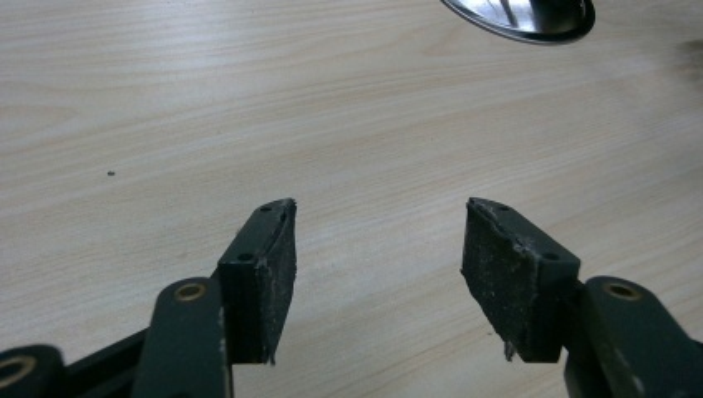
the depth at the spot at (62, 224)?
Approx. 14.5 cm.
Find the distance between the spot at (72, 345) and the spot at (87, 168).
Approx. 7.6 cm.
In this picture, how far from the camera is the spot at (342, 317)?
Approx. 14.7 cm.
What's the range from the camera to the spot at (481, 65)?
Approx. 24.8 cm.
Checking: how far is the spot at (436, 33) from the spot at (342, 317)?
Approx. 21.0 cm.
